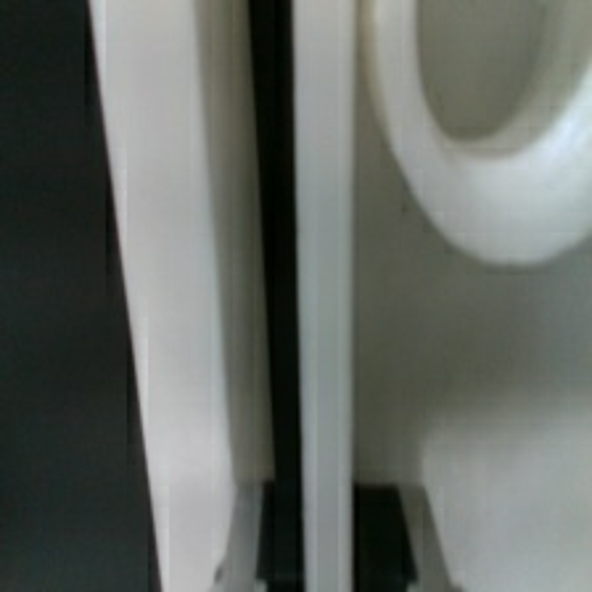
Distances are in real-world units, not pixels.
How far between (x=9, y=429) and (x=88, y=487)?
0.030m

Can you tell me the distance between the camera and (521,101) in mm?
100

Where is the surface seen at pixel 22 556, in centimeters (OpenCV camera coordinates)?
(-10.2, 5.5, 15.3)

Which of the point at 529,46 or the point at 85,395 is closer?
the point at 529,46

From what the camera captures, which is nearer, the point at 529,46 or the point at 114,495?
the point at 529,46

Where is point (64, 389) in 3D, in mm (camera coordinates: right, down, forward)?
(-75, 18, 134)

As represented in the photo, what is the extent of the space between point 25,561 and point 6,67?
0.100 metres

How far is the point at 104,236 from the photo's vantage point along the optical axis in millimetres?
131

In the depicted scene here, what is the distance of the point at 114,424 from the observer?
0.434ft

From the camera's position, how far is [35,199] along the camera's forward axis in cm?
12.5

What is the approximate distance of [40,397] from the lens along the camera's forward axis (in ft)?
0.446

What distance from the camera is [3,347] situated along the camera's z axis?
0.135m

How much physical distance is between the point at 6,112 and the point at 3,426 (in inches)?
2.43

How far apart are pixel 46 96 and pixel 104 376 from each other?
49 millimetres

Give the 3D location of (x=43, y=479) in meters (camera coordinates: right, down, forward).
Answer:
(-0.088, 0.036, 0.143)

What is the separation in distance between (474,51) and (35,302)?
0.131m

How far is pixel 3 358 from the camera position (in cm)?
13.6

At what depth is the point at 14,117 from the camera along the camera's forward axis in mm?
118

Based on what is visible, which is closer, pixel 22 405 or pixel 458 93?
pixel 458 93

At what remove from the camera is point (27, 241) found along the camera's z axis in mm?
125

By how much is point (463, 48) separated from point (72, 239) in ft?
0.388
